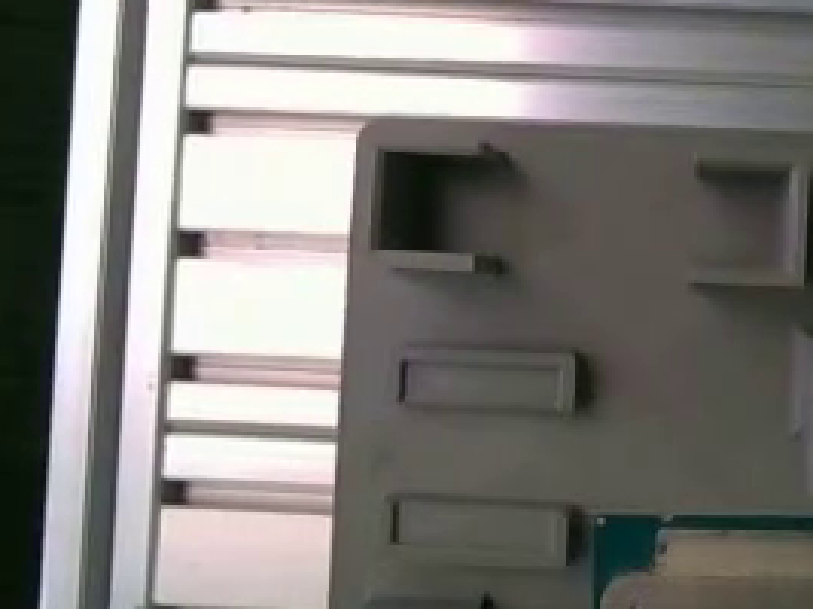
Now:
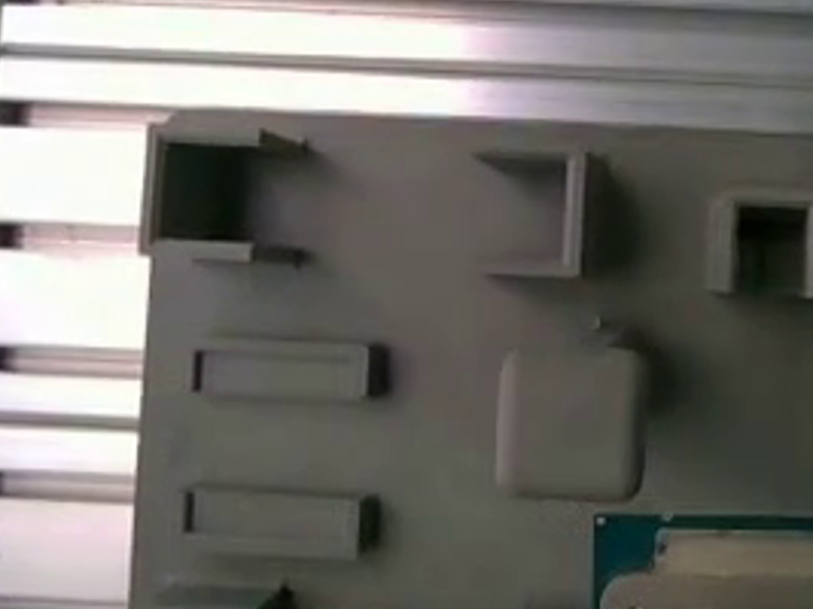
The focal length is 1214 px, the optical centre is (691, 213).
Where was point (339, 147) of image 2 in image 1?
[539, 156]
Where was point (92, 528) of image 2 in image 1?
[288, 538]
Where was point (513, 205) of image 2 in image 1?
[713, 214]
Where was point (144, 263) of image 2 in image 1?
[340, 272]
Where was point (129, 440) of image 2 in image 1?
[326, 449]
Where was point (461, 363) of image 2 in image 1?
[662, 373]
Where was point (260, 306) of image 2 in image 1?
[459, 315]
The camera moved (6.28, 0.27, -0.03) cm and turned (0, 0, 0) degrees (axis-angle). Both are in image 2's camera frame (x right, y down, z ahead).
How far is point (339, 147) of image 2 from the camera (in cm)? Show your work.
Same point in image 1: (539, 156)
Lens distortion: small
With the camera's turn undone = (539, 156) rotated by (0, 0, 0) degrees = (539, 156)
Disparity in x = 539 - 339 = 200 px
Pixels from centre = 539 - 691 = -152 px
Depth = (focal length × move right - pixels from centre × move ahead) / disparity = (1214 × 6.28 - (-152) × (-0.03)) / 200 = (7623.92 - 4.56) / 200 = 7619.36 / 200 = 38.1 cm
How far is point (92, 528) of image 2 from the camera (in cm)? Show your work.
Same point in image 1: (288, 538)
Lens distortion: small
With the camera's turn undone = (288, 538) rotated by (0, 0, 0) degrees = (288, 538)
Disparity in x = 288 - 92 = 196 px
Pixels from centre = 288 - 691 = -403 px
Depth = (focal length × move right - pixels from centre × move ahead) / disparity = (1214 × 6.28 - (-403) × (-0.03)) / 196 = (7623.92 - 12.09) / 196 = 7611.83 / 196 = 38.8 cm
